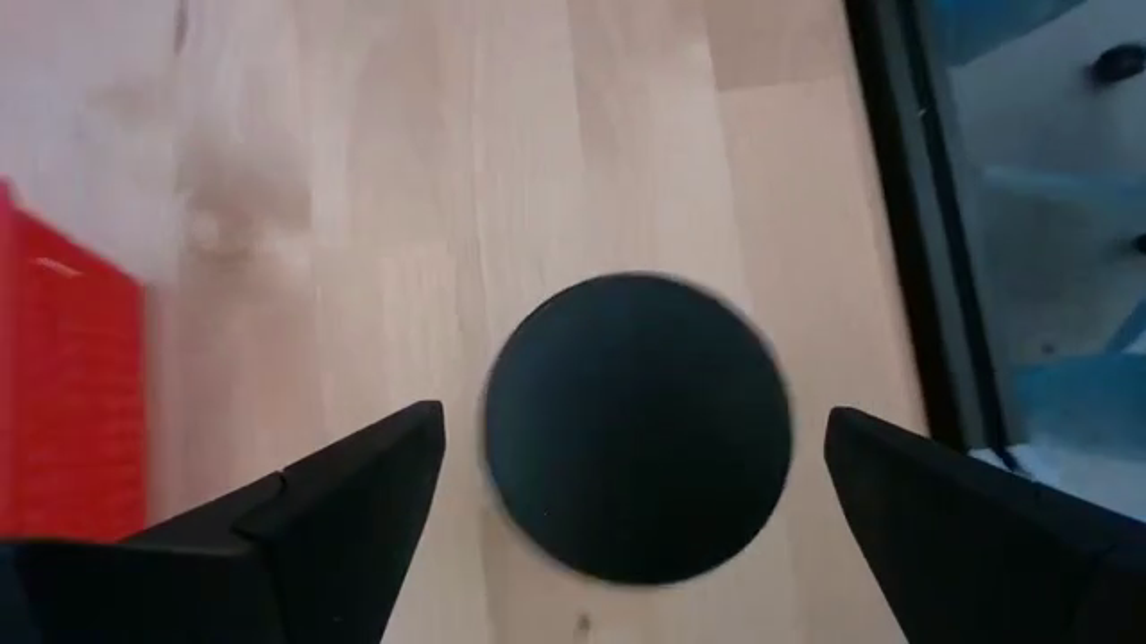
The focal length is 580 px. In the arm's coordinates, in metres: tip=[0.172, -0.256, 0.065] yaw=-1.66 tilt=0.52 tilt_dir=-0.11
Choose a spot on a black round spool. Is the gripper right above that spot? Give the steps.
Black round spool: pixel (638, 426)
Going straight down, the gripper lands at: (631, 429)
Error right in the picture: about -0.001 m
Error up in the picture: about 0.001 m
Picture right, in the arm's axes = (cos(yaw), sin(yaw)) = (cos(-1.66), sin(-1.66)) = (-0.089, -0.996)
Picture up, in the arm's axes = (-sin(yaw), cos(yaw)) = (0.996, -0.089)
Move = error right * picture right + error up * picture up = -0.001 * (-0.089, -0.996) + 0.001 * (0.996, -0.089) = (0.001, 0.001) m
Target = tip + move = (0.172, -0.256) + (0.001, 0.001) = (0.173, -0.255) m
Length of the move = sqrt(0.001^2 + 0.001^2) = 0.001 m
Lined up (within 0.02 m)? 0.001 < 0.02, so yes
